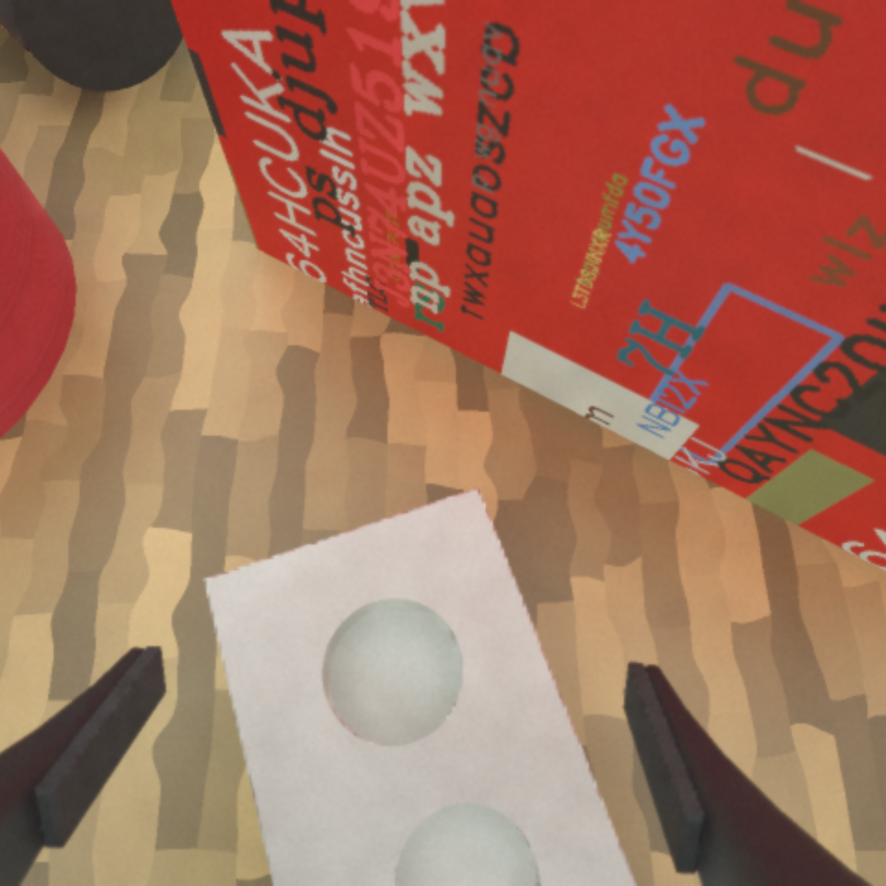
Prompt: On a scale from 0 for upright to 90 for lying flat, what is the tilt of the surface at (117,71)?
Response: about 0 deg

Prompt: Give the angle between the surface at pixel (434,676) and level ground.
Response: about 0 deg

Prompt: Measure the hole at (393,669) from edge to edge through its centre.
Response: about 2.6 centimetres

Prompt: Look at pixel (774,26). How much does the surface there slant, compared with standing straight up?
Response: about 0 deg

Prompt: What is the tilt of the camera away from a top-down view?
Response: about 23 deg

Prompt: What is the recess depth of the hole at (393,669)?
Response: about 1.0 centimetres

